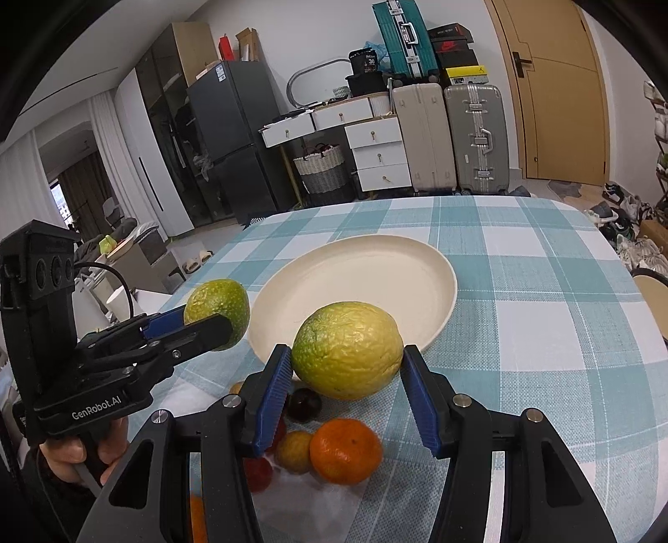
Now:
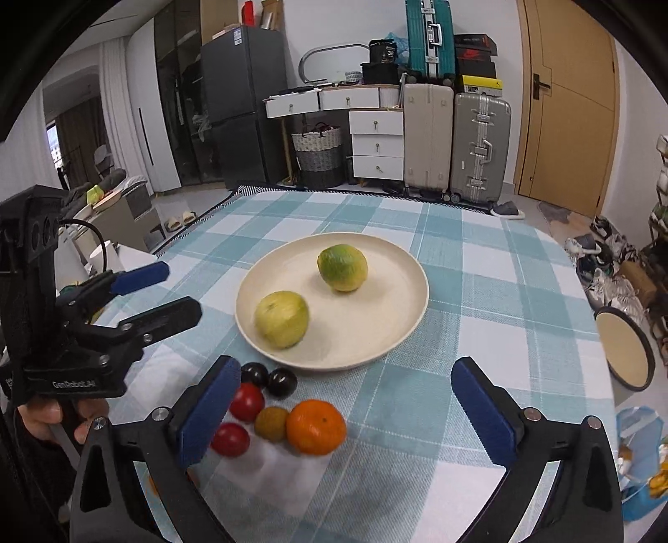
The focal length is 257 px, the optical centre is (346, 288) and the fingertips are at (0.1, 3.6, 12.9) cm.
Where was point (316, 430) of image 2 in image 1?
[344, 455]
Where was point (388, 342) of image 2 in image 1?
[420, 342]
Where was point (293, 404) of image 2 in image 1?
[317, 427]
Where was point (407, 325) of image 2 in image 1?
[438, 320]
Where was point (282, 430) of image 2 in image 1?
[306, 457]
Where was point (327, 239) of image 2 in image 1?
[341, 245]
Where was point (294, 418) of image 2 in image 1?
[318, 443]
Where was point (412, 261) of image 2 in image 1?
[432, 251]
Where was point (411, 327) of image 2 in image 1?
[442, 322]
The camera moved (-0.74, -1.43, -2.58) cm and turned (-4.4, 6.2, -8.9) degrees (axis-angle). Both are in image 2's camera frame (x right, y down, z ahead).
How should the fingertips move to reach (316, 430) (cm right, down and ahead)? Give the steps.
Same point in image 1: (344, 455)
Lens distortion: large, but it mostly cancels out here
Without the rotation = (344, 455) rotated by (4.4, -6.2, 8.9) degrees = (293, 426)
Shift in x = 293 − 316 = -23 px
Pixels from centre = 293 − 346 = -53 px
Depth = (focal length × move right − pixels from centre × move ahead) ÷ shift = (257 × (-0.74) − (-53) × (-2.58)) ÷ (-23) = (-190.18 − 136.74) ÷ (-23) = -326.92 ÷ (-23) = 14.2 cm
Right of the camera ≈ -1.9 cm
Down from the camera ≈ 8.9 cm
From the fingertips = (right, down, depth) − fingertips = (-1.9, 8.9, 14.2) − (0.1, 3.6, 12.9) = (-2.0, 5.3, 1.3) cm
Between the fingers? no
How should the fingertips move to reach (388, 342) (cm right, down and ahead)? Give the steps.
Same point in image 1: (420, 342)
Lens distortion: too large to triangulate
Depth by eye ≈ 22.7 cm
Right of the camera ≈ 3.8 cm
Down from the camera ≈ 4.9 cm
From the fingertips = (right, down, depth) − fingertips = (3.8, 4.9, 22.7) − (0.1, 3.6, 12.9) = (3.7, 1.3, 9.8) cm
Between the fingers? no
